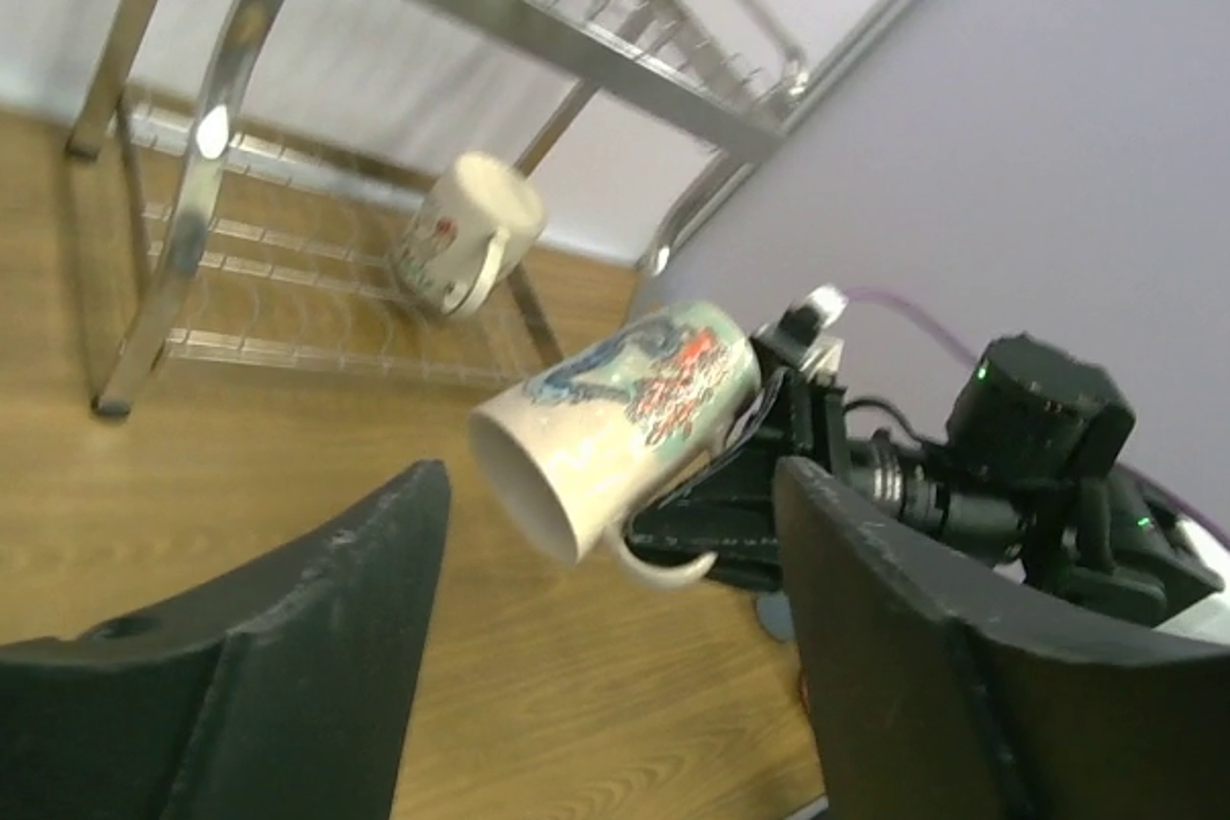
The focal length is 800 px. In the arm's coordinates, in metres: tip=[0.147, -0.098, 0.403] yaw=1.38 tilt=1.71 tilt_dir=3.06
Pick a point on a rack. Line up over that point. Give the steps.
Rack: pixel (553, 43)
Going straight down, the gripper lands: below the picture
Offset right in the picture ≈ -0.005 m
Offset up in the picture ≈ 0.358 m
Picture right, in the arm's axes = (cos(yaw), sin(yaw)) = (cos(1.38), sin(1.38)) = (0.190, 0.982)
Picture up, in the arm's axes = (-sin(yaw), cos(yaw)) = (-0.982, 0.190)
Move = offset right × picture right + offset up × picture up = -0.005 × (0.190, 0.982) + 0.358 × (-0.982, 0.190) = (-0.353, 0.063) m
Goal = tip + move = (0.147, -0.098) + (-0.353, 0.063) = (-0.206, -0.035) m
Distance to move = √((-0.353)² + 0.063²) = 0.359 m
Lined up to begin with (within 0.02 m)? 0.359 ≥ 0.02, so no
